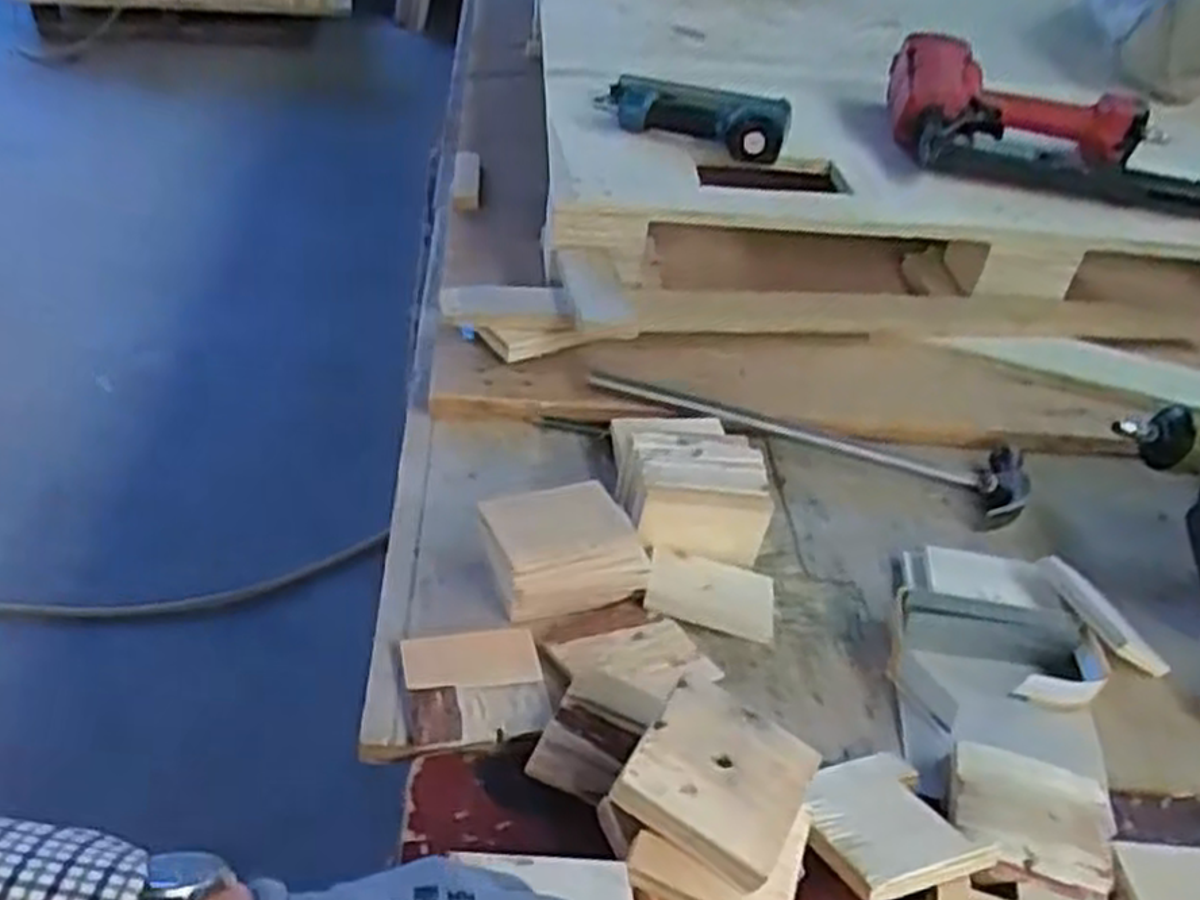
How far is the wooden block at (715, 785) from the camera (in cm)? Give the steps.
Edges: (644, 732), (794, 826)
True span across the line of sight ≈ 9.3 cm
Span in pixels = √((794 - 644)² + (826 - 732)²) = 177 px
Focal length ≈ 1020 px
Distance = focal length · true span / span in pixels = 1020 · 9.3 / 177 = 53.6 cm
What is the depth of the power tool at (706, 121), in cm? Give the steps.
Edges: (597, 102), (788, 131)
True span across the line of sight ≈ 20.2 cm
Span in pixels = √((788 - 597)² + (131 - 102)²) = 193 px
Distance = focal length · true span / span in pixels = 1020 · 20.2 / 193 = 106.8 cm
